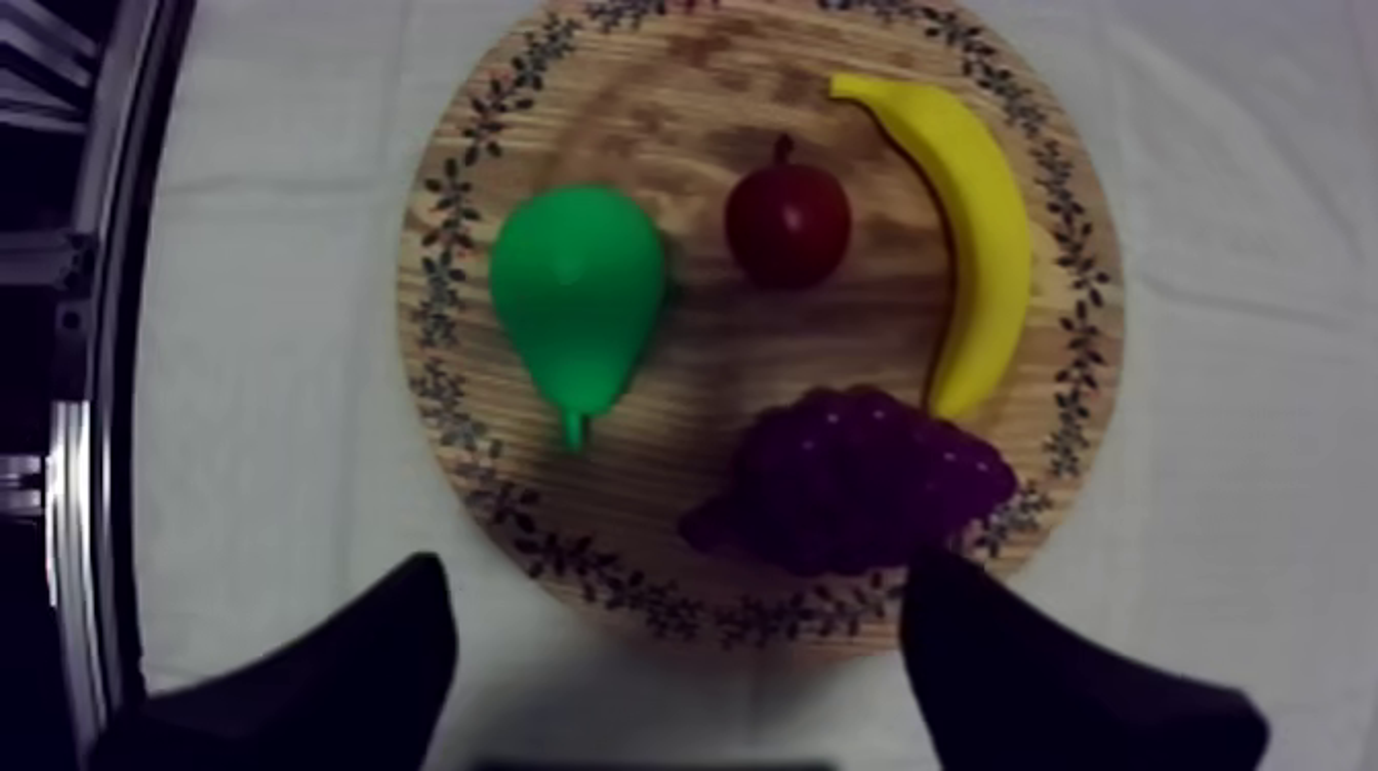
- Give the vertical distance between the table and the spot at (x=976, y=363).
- 27 mm
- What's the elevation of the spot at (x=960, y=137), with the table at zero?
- 27 mm
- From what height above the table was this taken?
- 309 mm
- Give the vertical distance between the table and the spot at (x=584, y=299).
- 51 mm
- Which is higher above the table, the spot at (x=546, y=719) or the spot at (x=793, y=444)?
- the spot at (x=793, y=444)
